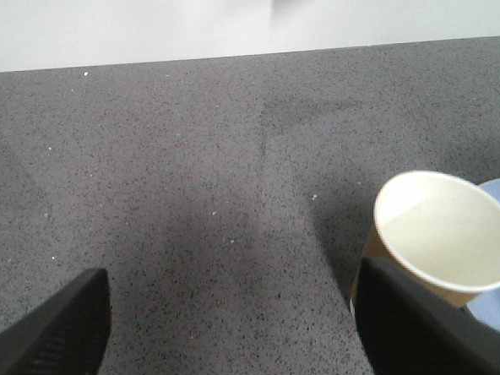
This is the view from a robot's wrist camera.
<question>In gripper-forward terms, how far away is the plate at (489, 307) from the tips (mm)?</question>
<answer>That'd be 184 millimeters.</answer>
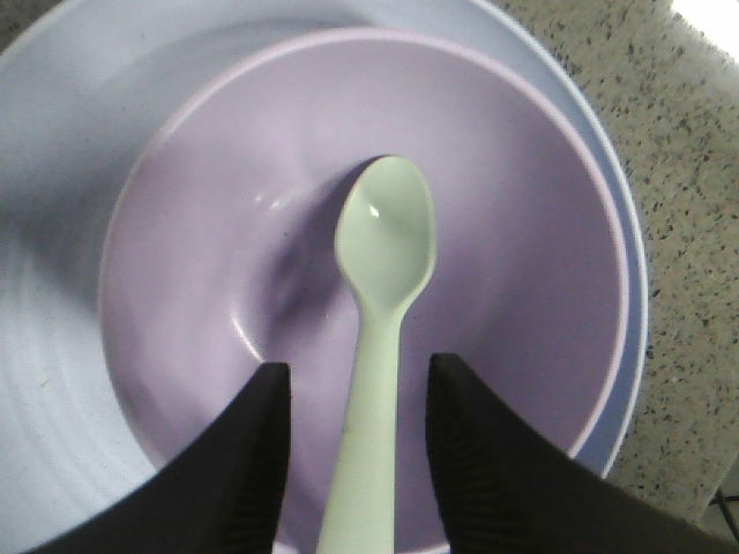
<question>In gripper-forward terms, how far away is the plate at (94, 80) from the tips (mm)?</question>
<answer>That'd be 83 millimeters.</answer>
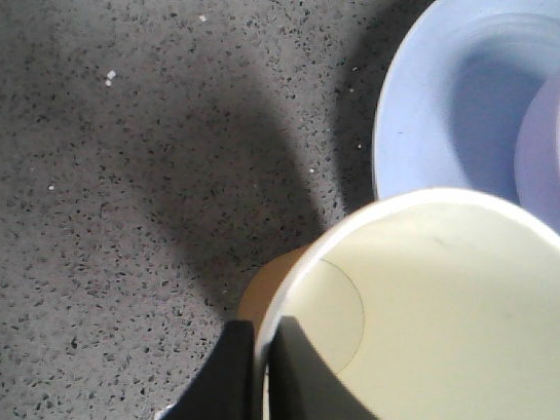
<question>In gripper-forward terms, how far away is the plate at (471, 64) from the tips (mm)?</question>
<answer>That'd be 172 millimeters.</answer>
